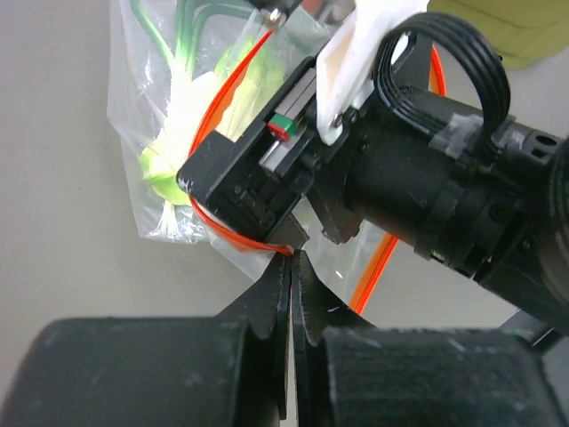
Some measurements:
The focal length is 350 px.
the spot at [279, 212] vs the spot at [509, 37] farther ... the spot at [509, 37]
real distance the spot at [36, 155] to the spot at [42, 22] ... 0.134m
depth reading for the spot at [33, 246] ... 0.282m
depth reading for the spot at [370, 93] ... 0.124m
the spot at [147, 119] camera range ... 0.315m
